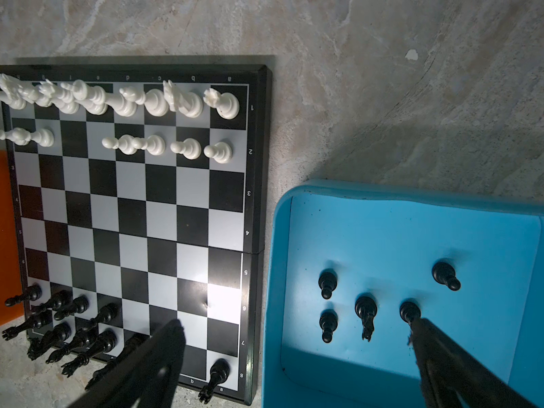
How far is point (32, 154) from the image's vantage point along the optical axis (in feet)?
0.845

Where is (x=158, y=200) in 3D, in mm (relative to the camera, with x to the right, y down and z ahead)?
(-101, -3, 220)

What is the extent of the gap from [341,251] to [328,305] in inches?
1.89

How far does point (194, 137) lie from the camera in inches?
7.89

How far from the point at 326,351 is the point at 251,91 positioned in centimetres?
21.8

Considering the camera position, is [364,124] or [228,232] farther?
[228,232]

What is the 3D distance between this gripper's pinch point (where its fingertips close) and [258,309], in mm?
129

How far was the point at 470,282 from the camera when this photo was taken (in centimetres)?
16.2

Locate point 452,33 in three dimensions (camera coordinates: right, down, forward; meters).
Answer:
(0.127, -0.113, 0.147)

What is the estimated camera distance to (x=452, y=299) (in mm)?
167

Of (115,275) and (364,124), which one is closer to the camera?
(364,124)

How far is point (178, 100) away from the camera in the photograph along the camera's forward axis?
0.576 feet

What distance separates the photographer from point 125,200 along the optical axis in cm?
23.1

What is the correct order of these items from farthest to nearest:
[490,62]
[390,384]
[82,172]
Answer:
[82,172] → [390,384] → [490,62]

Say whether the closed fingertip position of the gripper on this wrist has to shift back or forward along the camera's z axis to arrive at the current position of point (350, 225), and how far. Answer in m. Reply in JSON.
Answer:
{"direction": "forward", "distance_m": 0.089}

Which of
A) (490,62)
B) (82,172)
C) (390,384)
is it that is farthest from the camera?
(82,172)

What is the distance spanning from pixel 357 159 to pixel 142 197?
0.637 ft

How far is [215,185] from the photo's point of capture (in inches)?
7.91

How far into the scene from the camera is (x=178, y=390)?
0.881ft

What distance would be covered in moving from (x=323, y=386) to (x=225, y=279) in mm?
130

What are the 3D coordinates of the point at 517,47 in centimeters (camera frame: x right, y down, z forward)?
(16.7, -10.0, 13.7)

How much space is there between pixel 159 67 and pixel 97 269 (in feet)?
0.638

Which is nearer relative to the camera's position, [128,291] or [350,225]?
[350,225]

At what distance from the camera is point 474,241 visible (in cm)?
15.7

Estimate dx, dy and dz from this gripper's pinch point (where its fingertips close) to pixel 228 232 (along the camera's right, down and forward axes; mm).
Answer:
(-45, -27, 109)

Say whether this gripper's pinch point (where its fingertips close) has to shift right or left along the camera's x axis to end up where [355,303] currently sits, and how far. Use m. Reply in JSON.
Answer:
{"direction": "right", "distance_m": 0.062}

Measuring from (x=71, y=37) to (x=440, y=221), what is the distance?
1.216 ft
